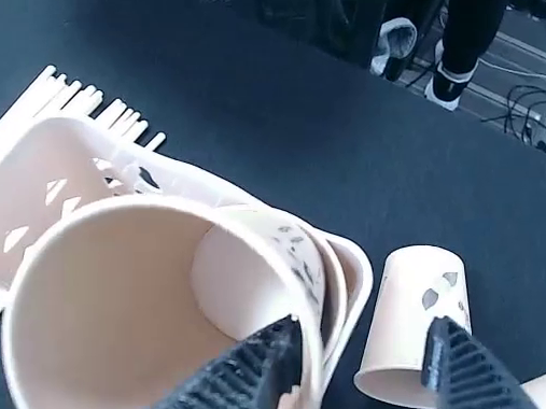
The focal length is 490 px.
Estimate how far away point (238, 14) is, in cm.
43.2
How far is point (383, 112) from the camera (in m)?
0.403
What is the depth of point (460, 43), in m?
1.068
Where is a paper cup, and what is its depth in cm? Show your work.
Pixel: (423, 277)
Edges: (398, 405), (440, 248)
Size in the image = √((440 − 398)² + (405 − 248)²) = 163 px
Physical size ≈ 10.1 cm
Depth = focal length × physical size ÷ size in the image = 490 × 10.1 ÷ 163 = 30.4 cm
